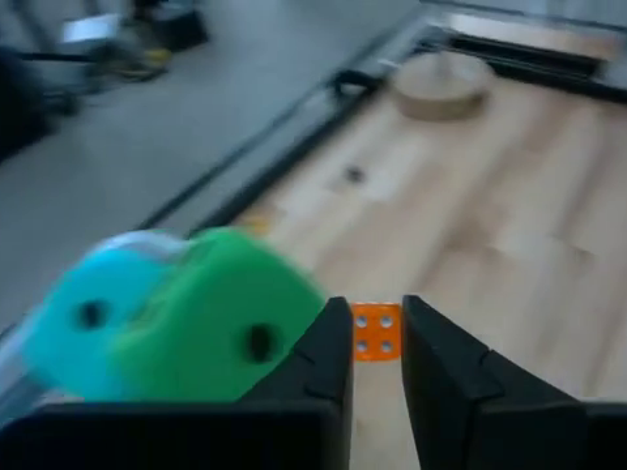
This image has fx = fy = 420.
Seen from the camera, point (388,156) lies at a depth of 562 millimeters.
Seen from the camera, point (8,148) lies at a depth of 2465 millimeters.
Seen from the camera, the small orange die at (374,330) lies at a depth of 101 millimeters.
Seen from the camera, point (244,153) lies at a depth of 2137 millimeters.
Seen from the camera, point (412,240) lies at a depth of 459 millimeters.
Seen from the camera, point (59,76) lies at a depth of 2832 millimeters.
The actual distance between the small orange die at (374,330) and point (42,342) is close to 213 millimeters.
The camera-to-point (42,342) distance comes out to 236 millimeters.
